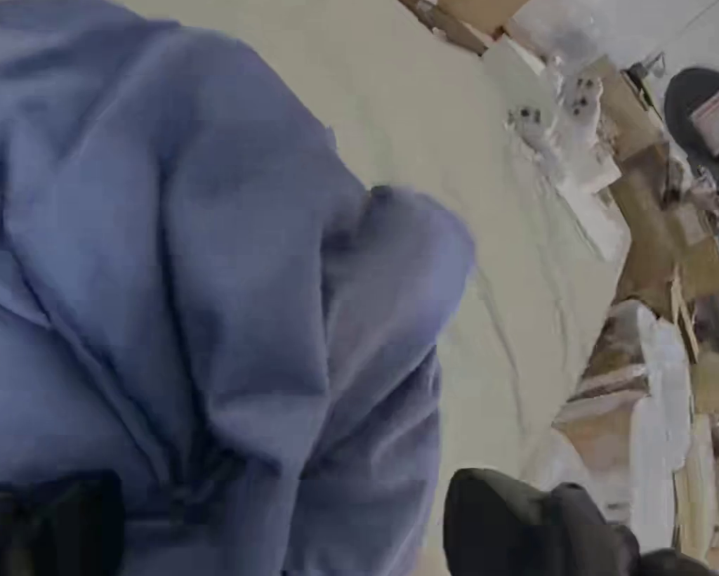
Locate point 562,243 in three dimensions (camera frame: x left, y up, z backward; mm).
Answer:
(-233, 51, -424)

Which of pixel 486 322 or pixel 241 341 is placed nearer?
pixel 241 341

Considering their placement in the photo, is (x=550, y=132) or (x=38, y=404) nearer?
(x=38, y=404)

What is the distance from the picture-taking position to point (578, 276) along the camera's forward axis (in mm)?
421

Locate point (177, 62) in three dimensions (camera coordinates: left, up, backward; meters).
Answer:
(0.063, 0.084, -0.121)

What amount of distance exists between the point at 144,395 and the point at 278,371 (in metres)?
0.041

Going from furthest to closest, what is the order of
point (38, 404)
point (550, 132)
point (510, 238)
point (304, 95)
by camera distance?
point (550, 132) → point (510, 238) → point (304, 95) → point (38, 404)

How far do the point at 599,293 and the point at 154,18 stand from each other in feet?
1.738

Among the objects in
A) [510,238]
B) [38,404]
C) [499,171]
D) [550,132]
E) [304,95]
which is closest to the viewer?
[38,404]

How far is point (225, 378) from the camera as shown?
0.094 metres

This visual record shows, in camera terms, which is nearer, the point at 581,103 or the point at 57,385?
the point at 57,385

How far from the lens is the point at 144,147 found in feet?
0.358

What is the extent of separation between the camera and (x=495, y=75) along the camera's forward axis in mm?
601

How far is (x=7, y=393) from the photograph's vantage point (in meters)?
0.079

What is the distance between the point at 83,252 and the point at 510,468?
245mm

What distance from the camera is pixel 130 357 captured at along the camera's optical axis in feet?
0.321

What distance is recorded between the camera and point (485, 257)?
29.1 centimetres

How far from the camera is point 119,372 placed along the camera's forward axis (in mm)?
97

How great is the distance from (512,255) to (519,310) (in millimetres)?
53

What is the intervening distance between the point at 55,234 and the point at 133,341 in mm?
38

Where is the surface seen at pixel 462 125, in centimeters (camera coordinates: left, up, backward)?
(-11.0, 16.4, -38.4)

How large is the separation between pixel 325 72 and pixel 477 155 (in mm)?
172

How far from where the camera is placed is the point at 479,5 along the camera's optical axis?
2.370ft
